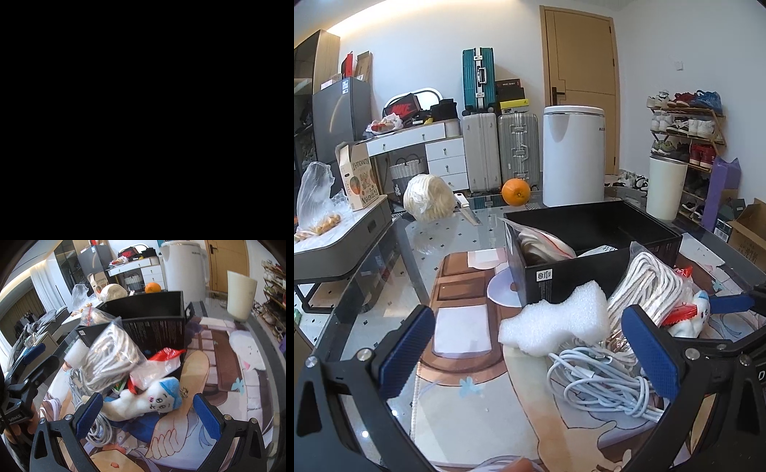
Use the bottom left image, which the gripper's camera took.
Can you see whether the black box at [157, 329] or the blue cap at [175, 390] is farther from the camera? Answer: The black box
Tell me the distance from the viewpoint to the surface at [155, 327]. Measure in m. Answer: ~0.121 metres
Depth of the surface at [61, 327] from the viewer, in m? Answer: ~1.292 metres
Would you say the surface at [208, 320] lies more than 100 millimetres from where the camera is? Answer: Yes
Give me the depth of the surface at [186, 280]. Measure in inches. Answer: ~10.0 inches
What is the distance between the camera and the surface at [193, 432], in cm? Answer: ~9.6 centimetres
